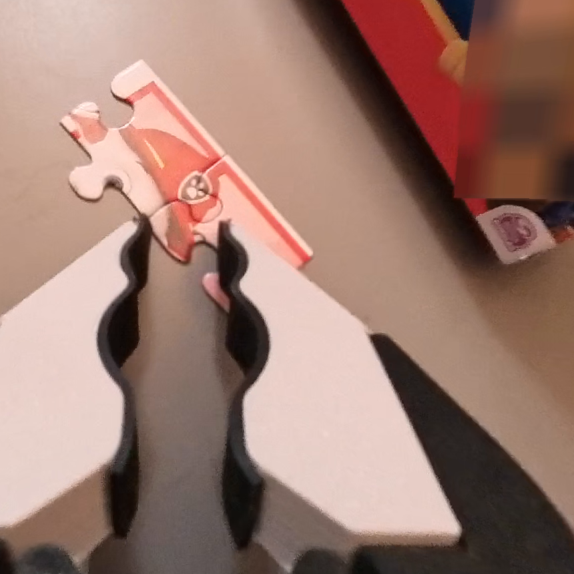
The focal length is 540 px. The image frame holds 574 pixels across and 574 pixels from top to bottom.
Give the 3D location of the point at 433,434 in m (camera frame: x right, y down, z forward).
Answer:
(0.019, 0.021, 0.081)

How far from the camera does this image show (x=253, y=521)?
7.8 centimetres

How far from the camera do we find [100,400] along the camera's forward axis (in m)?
0.08

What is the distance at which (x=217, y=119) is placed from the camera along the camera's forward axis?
0.17 m

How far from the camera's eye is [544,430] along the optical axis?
0.600ft

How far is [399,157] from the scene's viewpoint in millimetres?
184

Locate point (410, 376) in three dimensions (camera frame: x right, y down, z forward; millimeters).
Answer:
(18, 14, 91)

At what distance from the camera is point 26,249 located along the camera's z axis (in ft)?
0.46

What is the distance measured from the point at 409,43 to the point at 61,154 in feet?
0.34

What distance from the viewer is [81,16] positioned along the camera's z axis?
155 millimetres

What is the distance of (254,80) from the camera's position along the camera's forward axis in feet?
0.56

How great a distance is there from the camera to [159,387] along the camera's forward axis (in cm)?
14.5

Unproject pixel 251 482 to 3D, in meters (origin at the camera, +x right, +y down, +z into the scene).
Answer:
(-0.005, 0.026, 0.072)
